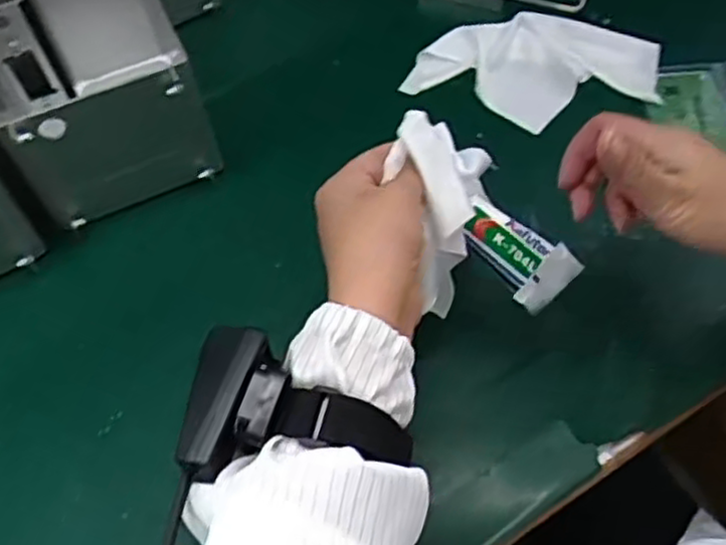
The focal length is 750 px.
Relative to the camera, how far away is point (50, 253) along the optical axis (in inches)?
20.96

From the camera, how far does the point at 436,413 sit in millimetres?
445

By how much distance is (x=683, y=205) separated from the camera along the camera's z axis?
0.376m

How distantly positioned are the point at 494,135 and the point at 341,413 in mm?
304

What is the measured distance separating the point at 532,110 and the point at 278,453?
0.366 meters

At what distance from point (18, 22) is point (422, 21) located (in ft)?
1.003

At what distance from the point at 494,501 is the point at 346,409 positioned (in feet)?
0.437

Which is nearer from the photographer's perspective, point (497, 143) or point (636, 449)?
point (636, 449)

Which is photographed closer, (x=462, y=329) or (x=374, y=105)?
(x=462, y=329)

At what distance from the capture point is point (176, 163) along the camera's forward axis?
533 mm

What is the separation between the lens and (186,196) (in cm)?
53.8

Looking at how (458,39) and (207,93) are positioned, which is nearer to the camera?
(458,39)

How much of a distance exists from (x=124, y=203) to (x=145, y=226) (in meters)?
0.033

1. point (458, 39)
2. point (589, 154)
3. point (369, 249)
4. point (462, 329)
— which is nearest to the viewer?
point (369, 249)

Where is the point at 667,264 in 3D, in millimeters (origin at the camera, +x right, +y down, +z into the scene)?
(198, -5, 489)

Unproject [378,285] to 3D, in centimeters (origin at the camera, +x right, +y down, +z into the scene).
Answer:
(0.8, 0.6, 37.7)

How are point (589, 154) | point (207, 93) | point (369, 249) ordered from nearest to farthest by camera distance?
point (369, 249) → point (589, 154) → point (207, 93)

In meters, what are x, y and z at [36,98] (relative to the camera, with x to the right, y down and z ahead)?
(-0.253, -0.135, 0.587)

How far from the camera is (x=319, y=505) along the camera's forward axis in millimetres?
300

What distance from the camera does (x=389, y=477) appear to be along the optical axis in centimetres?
32.2

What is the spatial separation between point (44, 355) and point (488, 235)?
11.43 inches

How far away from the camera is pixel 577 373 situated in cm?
46.0

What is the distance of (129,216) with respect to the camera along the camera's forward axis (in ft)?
1.761
